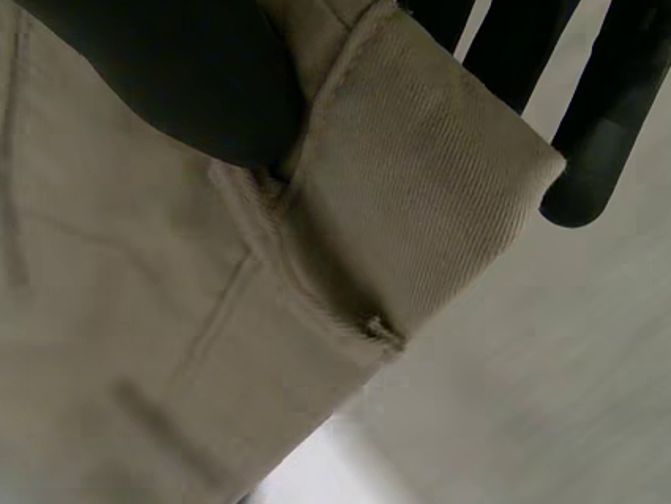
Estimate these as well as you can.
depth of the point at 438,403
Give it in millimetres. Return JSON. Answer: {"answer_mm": 655}
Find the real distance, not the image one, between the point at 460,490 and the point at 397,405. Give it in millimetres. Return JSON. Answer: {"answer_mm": 107}
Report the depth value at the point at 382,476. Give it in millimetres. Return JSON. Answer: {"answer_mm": 667}
